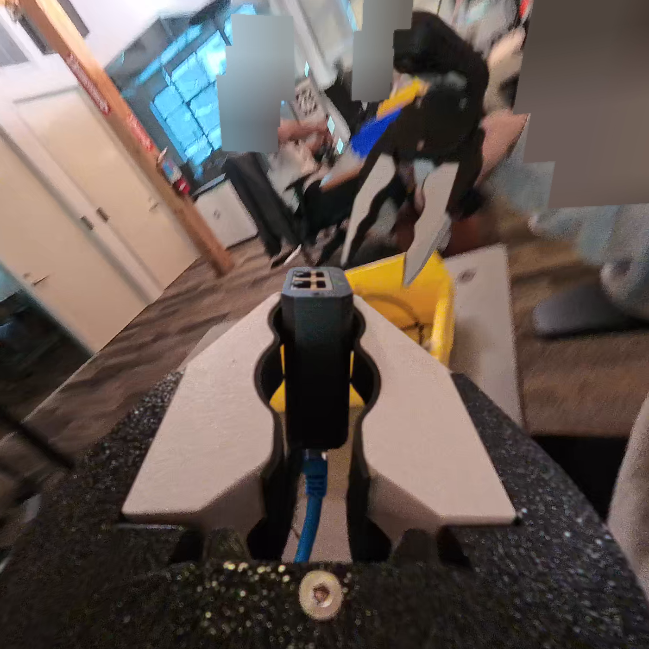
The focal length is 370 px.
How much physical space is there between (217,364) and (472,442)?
6.3cm

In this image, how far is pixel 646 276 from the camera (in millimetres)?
349

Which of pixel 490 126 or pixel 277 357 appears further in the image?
pixel 490 126

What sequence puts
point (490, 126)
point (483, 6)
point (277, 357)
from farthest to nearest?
point (483, 6)
point (490, 126)
point (277, 357)

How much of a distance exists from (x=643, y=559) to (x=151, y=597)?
367 millimetres

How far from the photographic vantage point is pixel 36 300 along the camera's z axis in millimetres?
3583

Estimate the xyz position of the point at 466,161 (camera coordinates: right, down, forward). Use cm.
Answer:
(11.2, -12.8, 30.4)

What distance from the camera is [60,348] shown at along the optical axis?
3.815m

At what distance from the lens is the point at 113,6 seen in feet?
13.163

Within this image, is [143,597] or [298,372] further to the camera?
[298,372]

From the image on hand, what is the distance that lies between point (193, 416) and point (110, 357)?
4.210 m

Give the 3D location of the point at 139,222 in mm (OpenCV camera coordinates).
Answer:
(-2408, -1303, 4815)

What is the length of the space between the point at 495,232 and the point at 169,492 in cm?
226.2

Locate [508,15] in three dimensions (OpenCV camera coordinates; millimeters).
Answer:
(1392, -2345, 2956)

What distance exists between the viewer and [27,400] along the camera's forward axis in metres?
3.501

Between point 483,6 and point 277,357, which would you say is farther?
point 483,6

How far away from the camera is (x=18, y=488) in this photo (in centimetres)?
224.3

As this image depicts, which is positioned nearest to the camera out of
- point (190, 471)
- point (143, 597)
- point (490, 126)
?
point (143, 597)

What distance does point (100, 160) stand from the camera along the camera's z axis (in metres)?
4.505

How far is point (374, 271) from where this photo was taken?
23.79 inches

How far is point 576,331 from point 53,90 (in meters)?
5.639

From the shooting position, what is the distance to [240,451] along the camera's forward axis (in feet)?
0.238

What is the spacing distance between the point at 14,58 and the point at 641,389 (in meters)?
5.757
